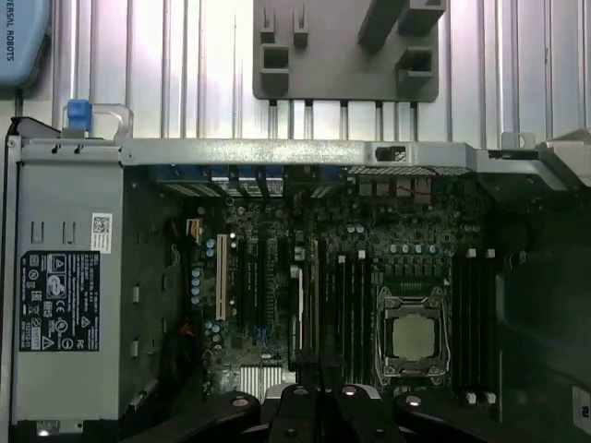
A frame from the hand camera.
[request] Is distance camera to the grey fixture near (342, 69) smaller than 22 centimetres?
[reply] no
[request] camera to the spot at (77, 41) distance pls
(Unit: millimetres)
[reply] 403 millimetres
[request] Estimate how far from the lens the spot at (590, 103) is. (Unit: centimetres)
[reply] 41.7 centimetres
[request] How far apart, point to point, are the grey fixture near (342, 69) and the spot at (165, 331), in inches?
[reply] 12.8 inches
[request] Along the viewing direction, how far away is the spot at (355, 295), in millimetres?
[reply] 383 millimetres
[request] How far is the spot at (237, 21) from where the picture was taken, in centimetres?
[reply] 40.7 centimetres
